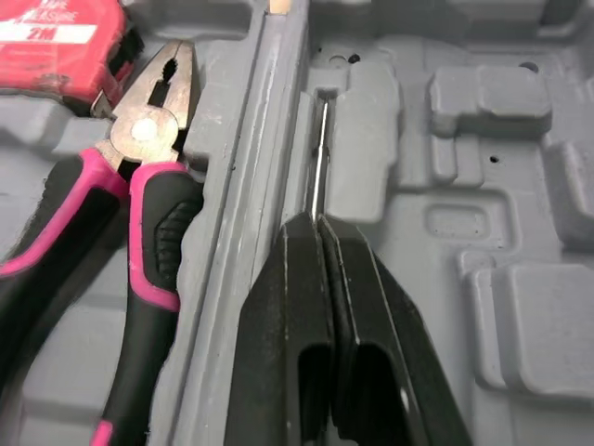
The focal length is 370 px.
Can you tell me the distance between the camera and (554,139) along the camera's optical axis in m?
0.12

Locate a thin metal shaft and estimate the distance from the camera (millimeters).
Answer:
(319, 158), 119 millimeters

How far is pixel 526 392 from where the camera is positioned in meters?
0.08

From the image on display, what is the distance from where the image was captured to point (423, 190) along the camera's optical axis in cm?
11.7

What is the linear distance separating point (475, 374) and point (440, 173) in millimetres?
60

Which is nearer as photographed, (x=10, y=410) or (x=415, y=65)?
(x=10, y=410)

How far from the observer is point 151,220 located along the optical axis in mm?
105

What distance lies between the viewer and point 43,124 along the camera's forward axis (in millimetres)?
126

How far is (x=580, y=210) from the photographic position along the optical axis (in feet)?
0.35

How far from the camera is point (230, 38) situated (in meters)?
0.15

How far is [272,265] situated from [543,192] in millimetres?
89

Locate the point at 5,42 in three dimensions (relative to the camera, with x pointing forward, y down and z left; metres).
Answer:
(0.136, -0.069, 0.111)

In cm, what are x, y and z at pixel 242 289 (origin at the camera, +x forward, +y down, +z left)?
(9.6, 1.7, 1.5)

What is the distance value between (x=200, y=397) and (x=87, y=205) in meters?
0.07

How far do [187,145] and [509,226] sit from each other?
4.09 inches

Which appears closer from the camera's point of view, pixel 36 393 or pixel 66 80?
pixel 36 393

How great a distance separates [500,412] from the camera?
8.8 cm
